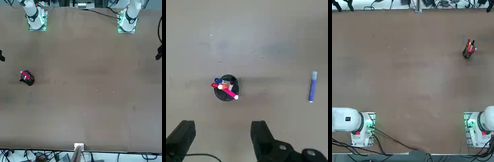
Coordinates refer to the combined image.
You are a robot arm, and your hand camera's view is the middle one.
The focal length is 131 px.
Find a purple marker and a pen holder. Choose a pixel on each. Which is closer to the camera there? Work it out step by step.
Purple marker: at (313, 87), depth ≈ 55.1 cm
Pen holder: at (226, 88), depth ≈ 46.6 cm
Compare the depths: 46.6 < 55.1
Closer: pen holder
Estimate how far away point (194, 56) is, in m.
0.546
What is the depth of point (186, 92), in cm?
57.8
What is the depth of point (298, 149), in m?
0.612
